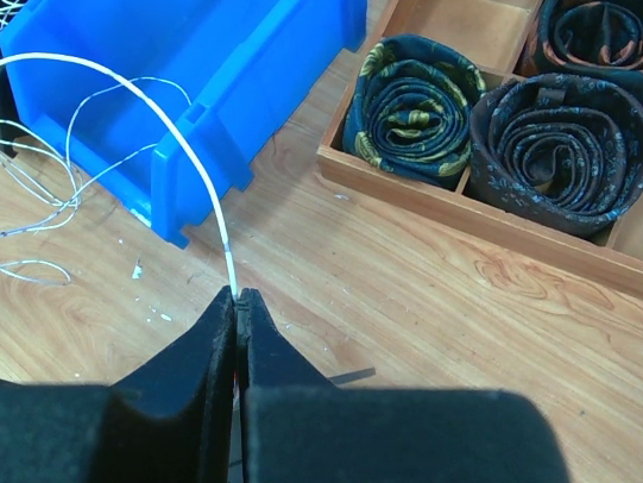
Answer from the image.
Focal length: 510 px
**Find the distance between pixel column 394, row 14 and the camera. Reply in plain English.**
Seen from the camera, pixel column 394, row 14 lies at a depth of 13.7 inches.

**Does pixel column 62, row 102 lie beyond 30 inches of the camera?**
no

**How much distance lies between pixel column 394, row 14 and pixel column 68, row 221, point to point? Reply in plain English.**
The Euclidean distance from pixel column 394, row 14 to pixel column 68, row 221 measures 11.3 inches.

